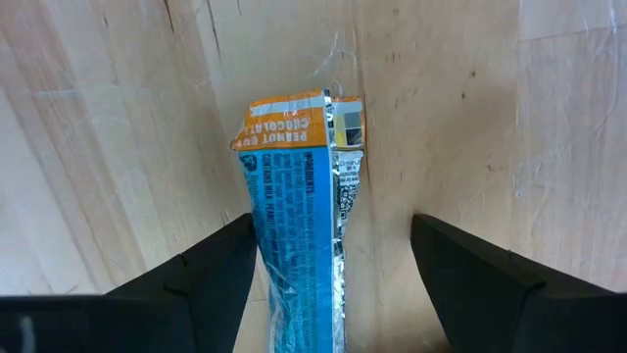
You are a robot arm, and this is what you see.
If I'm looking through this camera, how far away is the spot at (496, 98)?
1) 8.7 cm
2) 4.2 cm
1)

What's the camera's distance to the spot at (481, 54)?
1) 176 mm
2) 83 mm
2)

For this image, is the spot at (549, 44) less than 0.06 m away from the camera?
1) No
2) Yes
1)

